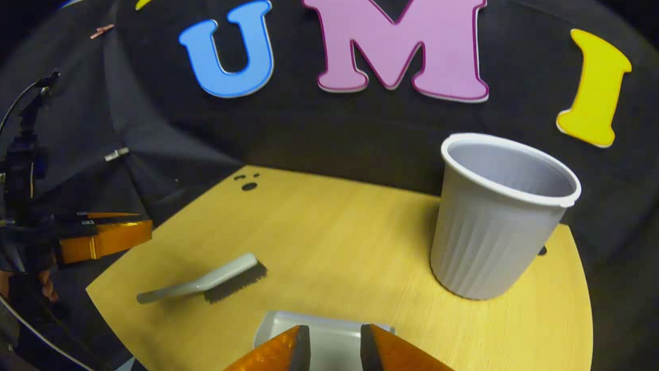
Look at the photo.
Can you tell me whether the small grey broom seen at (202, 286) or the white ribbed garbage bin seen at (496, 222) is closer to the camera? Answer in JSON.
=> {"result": "white ribbed garbage bin"}
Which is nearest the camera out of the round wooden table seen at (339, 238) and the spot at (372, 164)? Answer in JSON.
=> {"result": "round wooden table seen at (339, 238)"}
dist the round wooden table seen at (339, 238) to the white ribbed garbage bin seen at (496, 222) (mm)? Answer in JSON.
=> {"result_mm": 347}
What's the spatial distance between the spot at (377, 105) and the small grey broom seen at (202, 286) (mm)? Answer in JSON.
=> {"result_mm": 528}
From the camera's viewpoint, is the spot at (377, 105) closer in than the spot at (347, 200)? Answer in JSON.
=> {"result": true}
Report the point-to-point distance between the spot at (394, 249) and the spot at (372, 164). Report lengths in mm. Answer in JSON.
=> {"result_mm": 249}
